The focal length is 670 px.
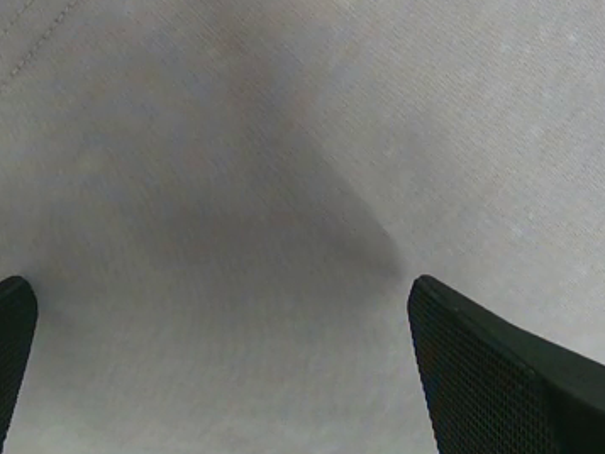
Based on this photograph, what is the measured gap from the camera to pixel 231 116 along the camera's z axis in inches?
5.65

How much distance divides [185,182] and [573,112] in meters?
0.090

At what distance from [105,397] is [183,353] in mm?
22

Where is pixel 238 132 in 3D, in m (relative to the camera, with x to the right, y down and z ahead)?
(-0.014, -0.021, 0.145)

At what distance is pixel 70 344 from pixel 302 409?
0.060 meters

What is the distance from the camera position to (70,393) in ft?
0.519

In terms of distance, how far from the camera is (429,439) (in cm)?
17.8

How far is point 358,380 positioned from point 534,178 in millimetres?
65

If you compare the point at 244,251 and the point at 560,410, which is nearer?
the point at 560,410

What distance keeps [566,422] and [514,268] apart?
8.9cm

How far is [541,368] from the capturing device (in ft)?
0.312

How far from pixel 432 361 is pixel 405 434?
0.049 metres

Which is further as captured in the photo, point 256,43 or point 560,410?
point 256,43

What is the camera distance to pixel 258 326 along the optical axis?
0.160 meters

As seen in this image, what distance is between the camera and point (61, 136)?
0.139 metres

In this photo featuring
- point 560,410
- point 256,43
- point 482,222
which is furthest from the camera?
point 482,222

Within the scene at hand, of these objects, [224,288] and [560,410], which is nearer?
[560,410]

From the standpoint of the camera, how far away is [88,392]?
6.25 inches

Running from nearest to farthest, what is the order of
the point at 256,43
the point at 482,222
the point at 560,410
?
1. the point at 560,410
2. the point at 256,43
3. the point at 482,222

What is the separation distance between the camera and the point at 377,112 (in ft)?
0.487

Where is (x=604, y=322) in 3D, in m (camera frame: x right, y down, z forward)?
(0.076, 0.024, 0.175)

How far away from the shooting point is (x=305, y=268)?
15.7cm

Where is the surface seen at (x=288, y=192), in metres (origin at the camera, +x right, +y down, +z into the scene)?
(-0.003, -0.008, 0.151)
